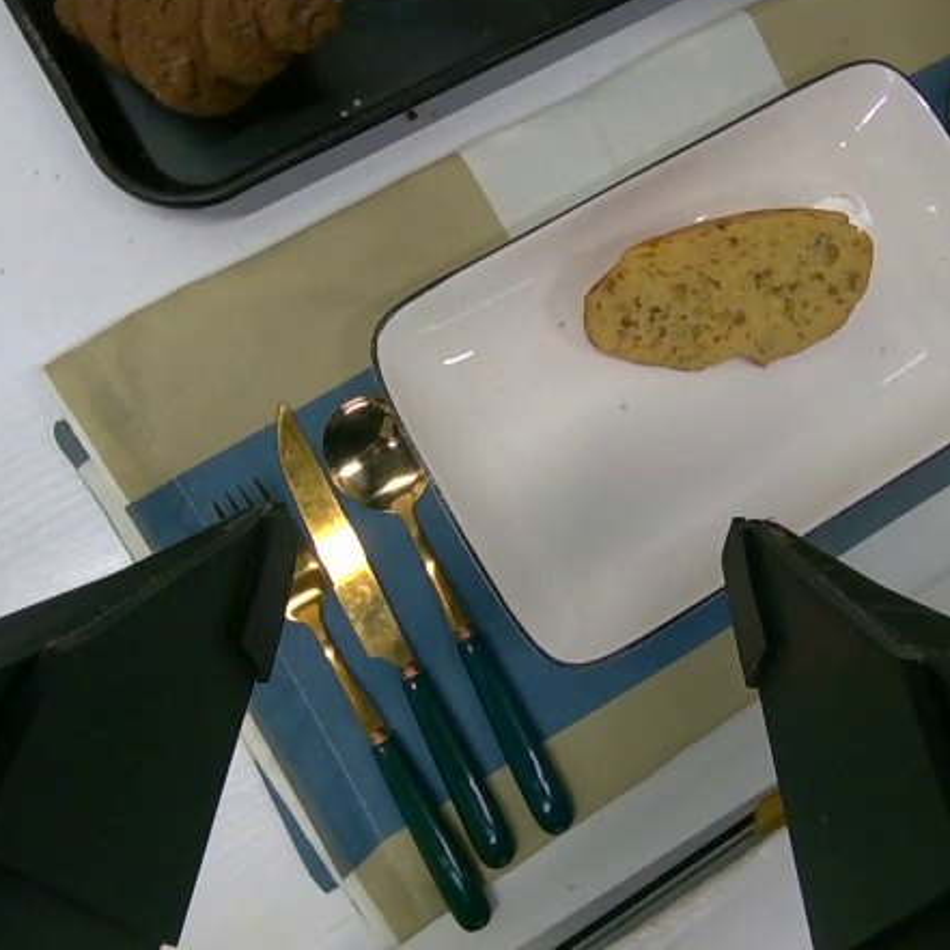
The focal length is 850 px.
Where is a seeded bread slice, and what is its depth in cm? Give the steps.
Position in the image: (731, 289)
Opposite edges: (585, 303), (868, 278)
Size in pixels = √((868 − 585)² + (303 − 278)²) = 284 px
Real size ≈ 10.8 cm
Depth = focal length × real size ÷ size in pixels = 850 × 10.8 ÷ 284 = 32.3 cm
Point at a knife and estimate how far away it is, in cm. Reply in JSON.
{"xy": [350, 565], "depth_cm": 32.7}
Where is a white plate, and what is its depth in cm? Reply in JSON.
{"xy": [711, 500], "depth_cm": 33.8}
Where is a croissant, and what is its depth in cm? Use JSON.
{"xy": [197, 7], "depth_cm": 29.2}
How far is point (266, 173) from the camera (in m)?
0.328
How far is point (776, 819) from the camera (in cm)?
34.5
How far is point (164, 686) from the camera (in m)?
0.107
